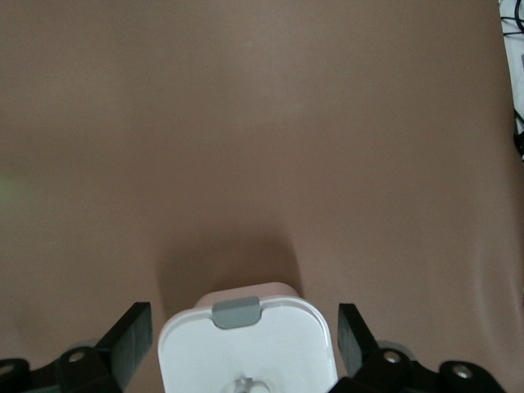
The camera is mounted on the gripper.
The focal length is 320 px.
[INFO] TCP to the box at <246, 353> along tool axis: 255mm
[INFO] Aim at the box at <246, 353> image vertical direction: down
